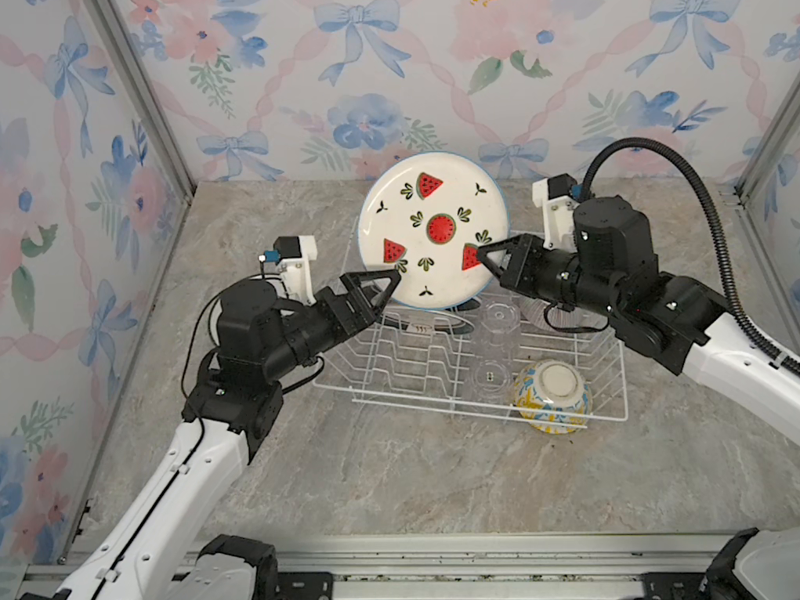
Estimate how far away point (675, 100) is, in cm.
109.9
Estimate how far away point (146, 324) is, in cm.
107.5
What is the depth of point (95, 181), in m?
0.946
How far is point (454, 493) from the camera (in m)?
0.847
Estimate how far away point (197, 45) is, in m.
1.008
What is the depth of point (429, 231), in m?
0.760
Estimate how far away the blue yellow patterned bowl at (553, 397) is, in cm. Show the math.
Edges: (553, 359), (553, 435)
Actual size ≈ 11.1 cm
Size in the image = 435 − 359 = 76 px
Focal length ≈ 590 px
Depth = focal length × actual size ÷ size in the image = 590 × 11.1 ÷ 76 = 86.2 cm
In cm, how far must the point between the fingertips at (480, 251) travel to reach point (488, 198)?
6.8
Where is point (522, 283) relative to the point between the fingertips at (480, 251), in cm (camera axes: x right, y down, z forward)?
3.8, 3.5, -9.8
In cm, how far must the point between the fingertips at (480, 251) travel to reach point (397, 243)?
11.2
